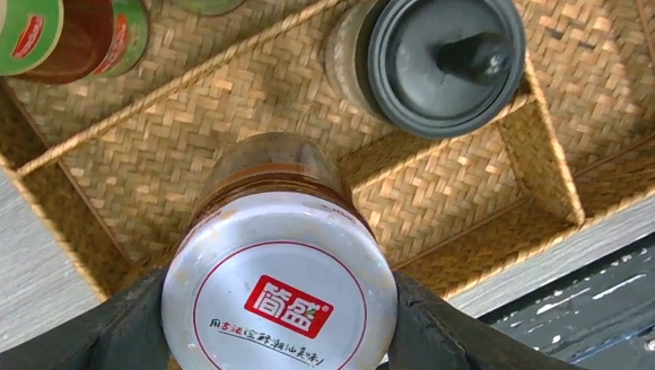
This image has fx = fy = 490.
[INFO] proximity winner the black-lidded shaker @ x=445, y=50 vs the spot at x=89, y=120: the black-lidded shaker @ x=445, y=50
[INFO] distance from camera to the spot at x=190, y=292: 11.6 centimeters
[INFO] Distance (the black-lidded shaker @ x=445, y=50, the spot at x=549, y=174): 13.9 centimeters
